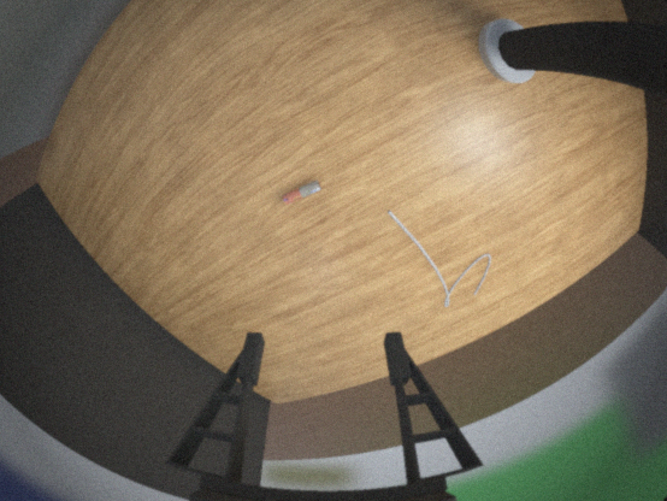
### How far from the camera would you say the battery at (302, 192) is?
31.9 centimeters

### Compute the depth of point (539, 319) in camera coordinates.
161.8 centimeters

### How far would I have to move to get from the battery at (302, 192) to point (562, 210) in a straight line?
46.2 centimeters

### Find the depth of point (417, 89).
25.9 centimeters

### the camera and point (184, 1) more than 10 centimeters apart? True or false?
true

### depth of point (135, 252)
38.4 centimeters

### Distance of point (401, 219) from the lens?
35.8 centimeters

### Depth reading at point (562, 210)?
34.2 centimeters

